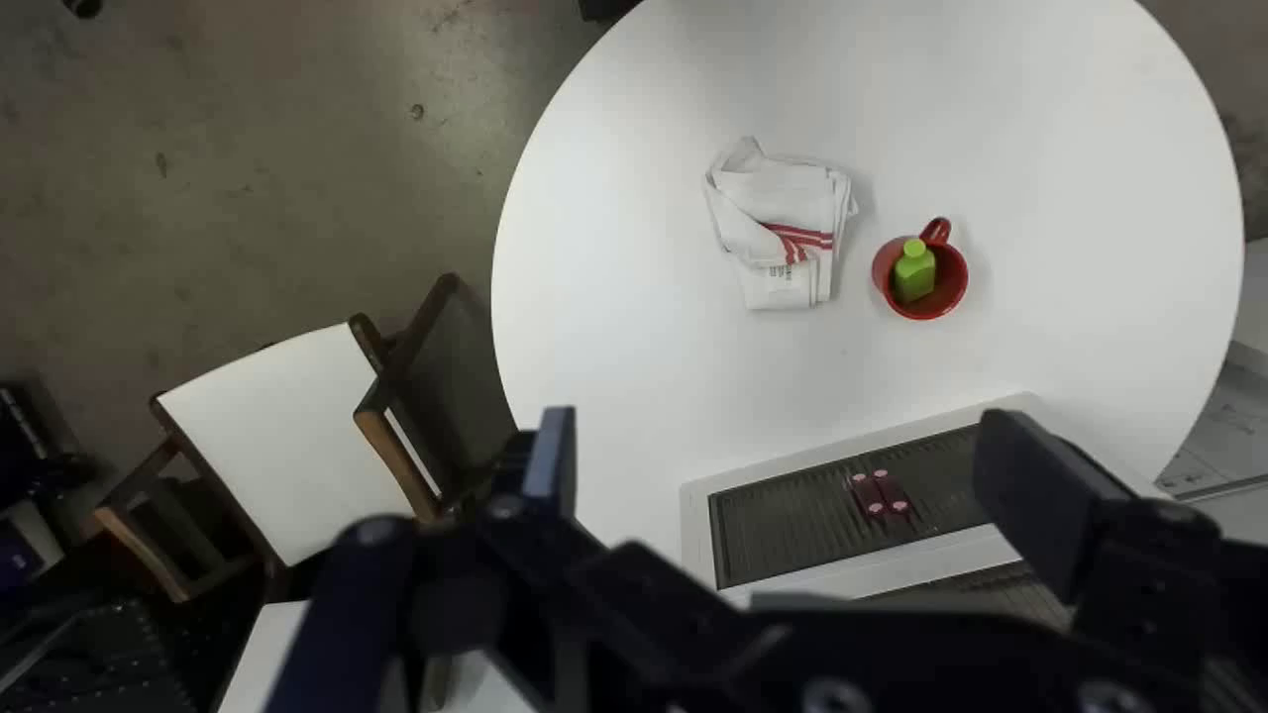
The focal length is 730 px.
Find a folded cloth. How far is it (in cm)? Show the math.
Position in the image: (784, 207)
Edge pixels: (746, 305), (792, 157)
Size in pixels = sqrt((792 - 746)**2 + (305 - 157)**2) = 155 px
Physical size ~ 18.8 cm
Distance = focal length * physical size / size in pixels = 730 * 18.8 / 155 = 88.5 cm
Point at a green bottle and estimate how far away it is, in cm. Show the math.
Position in the image: (913, 278)
Edge pixels: (913, 239), (913, 301)
Size in pixels = 301 - 239 = 62 px
Physical size ~ 7.9 cm
Distance = focal length * physical size / size in pixels = 730 * 7.9 / 62 = 93.0 cm
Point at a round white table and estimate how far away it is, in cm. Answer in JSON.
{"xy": [634, 249], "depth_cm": 95.1}
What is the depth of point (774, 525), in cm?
87.9
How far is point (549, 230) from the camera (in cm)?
95.7
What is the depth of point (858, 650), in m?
0.09
